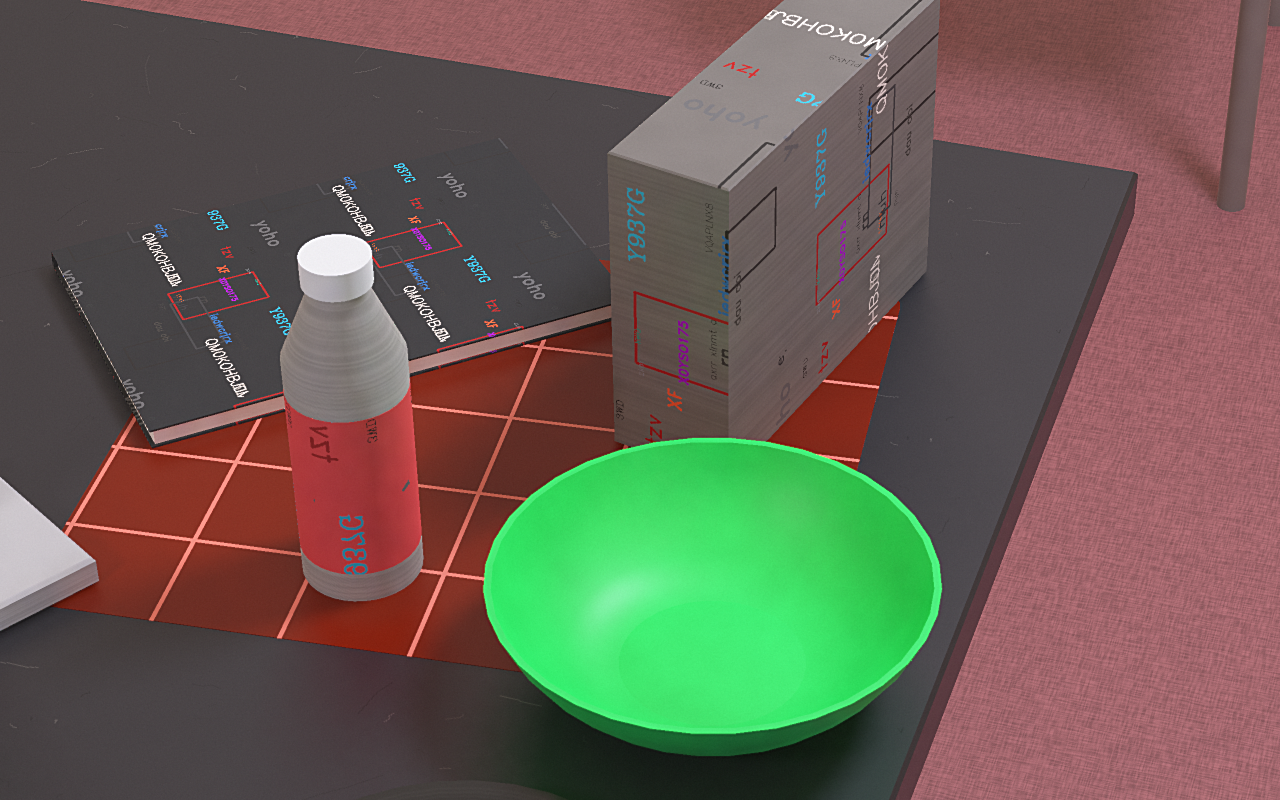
1. How far off is the box at <770, 217> from whoever took this picture? Use metres. A rough figure will do.
Close to 1.3 metres.
2. How far off is the book at <240, 292> from whoever took this picture? Use metres. A rough figure will do.
Close to 1.5 metres.
3. How far off is pixel <1059, 627> from whoever took this picture? Use metres. A rough figure will do.
Close to 2.4 metres.
4. How far off is the bottle at <350, 429> from whoever took this picture? Use metres. A rough figure will do.
Close to 1.2 metres.
5. How far off is pixel <605, 202> from whoever took this picture? Use metres. A rough figure will do.
Close to 1.5 metres.
6. How far off is the bowl at <712, 593> from whoever took this picture? Use metres. A rough figure will do.
Close to 1.3 metres.
7. Can you tell me whether pixel <598, 98> or pixel <1148, 69> is closer to the camera?
The closer one is pixel <598, 98>.
8. What distance is pixel <499, 206> from the camera at? Use metres. A rough figure will do.
Roughly 1.5 metres from the viewpoint.
